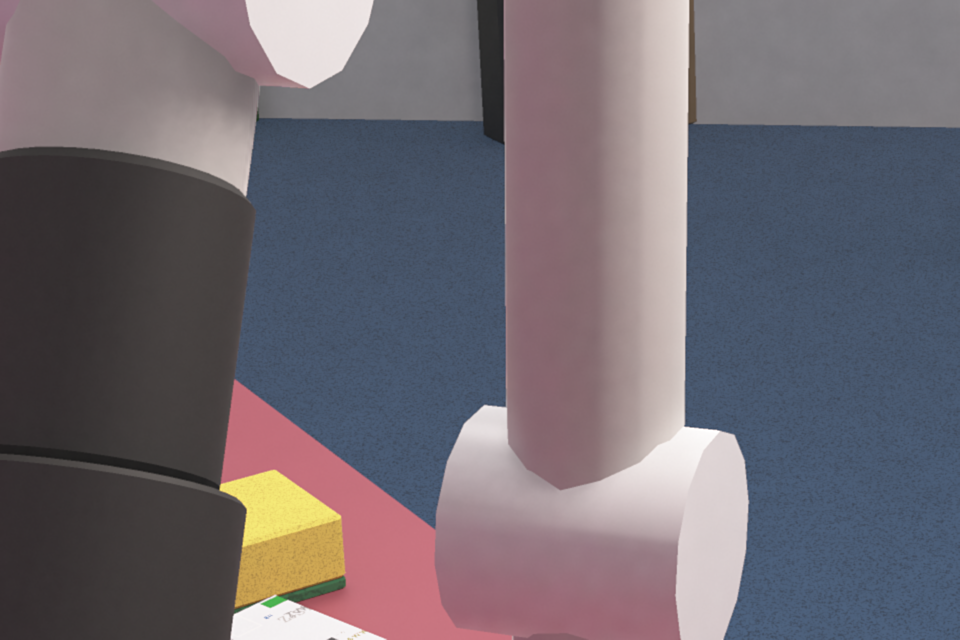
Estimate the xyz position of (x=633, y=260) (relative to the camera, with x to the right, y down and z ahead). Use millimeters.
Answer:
(52, -20, 894)

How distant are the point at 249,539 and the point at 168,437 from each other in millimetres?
693

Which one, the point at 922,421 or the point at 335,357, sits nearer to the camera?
the point at 922,421

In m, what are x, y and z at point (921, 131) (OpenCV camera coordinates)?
(0.692, -0.295, 4.161)

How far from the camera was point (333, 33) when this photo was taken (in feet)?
2.164

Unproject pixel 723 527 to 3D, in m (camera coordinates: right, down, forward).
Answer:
(0.086, 0.073, 0.941)

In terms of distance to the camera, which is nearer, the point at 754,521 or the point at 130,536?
the point at 130,536

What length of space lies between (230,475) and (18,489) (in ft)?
2.911

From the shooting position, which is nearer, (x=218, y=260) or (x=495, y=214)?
(x=218, y=260)

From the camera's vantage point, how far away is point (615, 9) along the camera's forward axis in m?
0.871

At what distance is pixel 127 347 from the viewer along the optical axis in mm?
607

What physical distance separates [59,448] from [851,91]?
3.675m

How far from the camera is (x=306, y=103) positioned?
440.3cm

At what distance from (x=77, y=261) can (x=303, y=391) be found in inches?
104.11

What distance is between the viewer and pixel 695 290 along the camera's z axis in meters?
3.520

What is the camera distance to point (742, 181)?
3962mm

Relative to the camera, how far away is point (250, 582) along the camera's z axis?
4.272 feet

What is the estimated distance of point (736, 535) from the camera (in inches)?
37.67

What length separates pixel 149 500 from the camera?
0.597 m

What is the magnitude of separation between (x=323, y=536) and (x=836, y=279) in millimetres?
2289

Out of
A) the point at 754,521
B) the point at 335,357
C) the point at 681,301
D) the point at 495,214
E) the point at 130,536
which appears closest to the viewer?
the point at 130,536

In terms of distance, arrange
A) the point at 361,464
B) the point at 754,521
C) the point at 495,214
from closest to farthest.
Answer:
the point at 754,521, the point at 361,464, the point at 495,214

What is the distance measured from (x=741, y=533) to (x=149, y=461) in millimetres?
398
